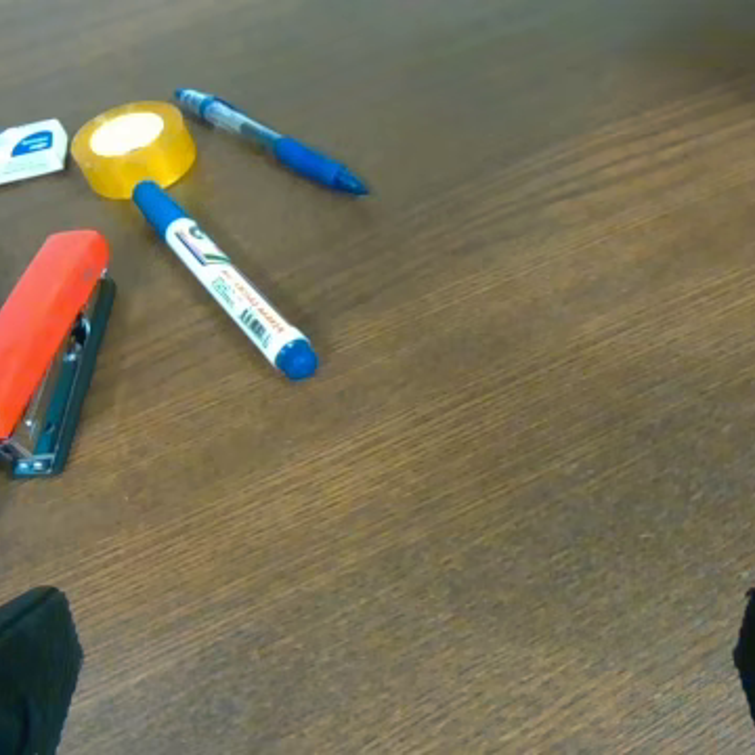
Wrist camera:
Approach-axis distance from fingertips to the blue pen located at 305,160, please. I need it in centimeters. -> 25.9 cm
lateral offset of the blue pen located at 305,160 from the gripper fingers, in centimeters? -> 5.2 cm left
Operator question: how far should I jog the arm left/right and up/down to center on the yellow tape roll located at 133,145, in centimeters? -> 13.4 cm left, 3.0 cm up
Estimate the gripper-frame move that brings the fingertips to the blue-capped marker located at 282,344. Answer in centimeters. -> 4.8 cm left, 2.6 cm down, 15.8 cm forward
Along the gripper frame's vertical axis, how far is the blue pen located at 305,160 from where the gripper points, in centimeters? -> 2.4 cm up
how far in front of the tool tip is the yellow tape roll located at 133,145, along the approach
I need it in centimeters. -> 26.6 cm
